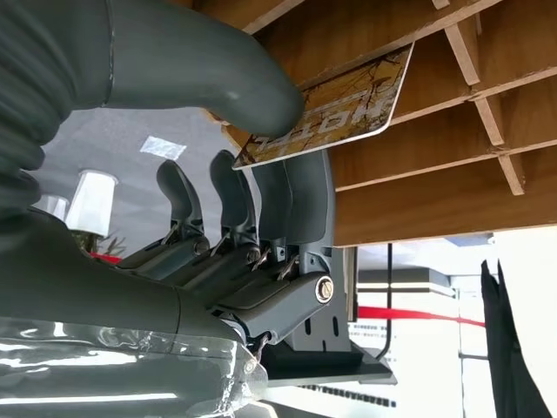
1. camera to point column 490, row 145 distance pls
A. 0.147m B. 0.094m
A
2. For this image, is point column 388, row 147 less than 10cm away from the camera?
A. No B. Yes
A
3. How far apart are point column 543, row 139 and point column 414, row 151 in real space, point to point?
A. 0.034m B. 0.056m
B
